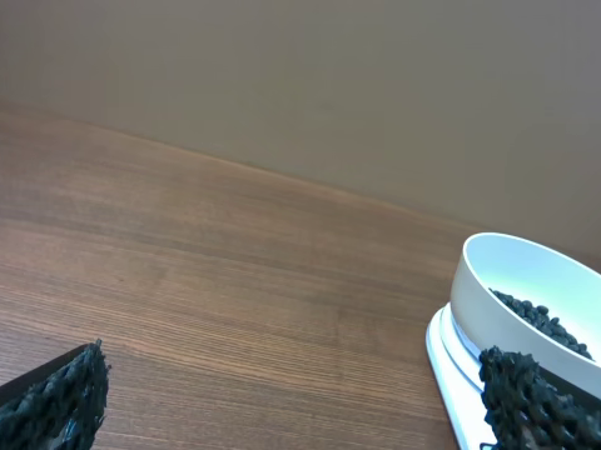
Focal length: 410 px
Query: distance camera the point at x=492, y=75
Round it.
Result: about 55 cm
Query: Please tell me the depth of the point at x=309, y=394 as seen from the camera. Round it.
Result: about 29 cm
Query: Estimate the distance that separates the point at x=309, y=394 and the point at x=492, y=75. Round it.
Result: about 49 cm
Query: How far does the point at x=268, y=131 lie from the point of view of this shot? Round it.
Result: about 59 cm
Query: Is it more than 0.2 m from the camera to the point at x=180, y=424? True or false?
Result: true
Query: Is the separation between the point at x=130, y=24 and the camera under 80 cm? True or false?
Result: true
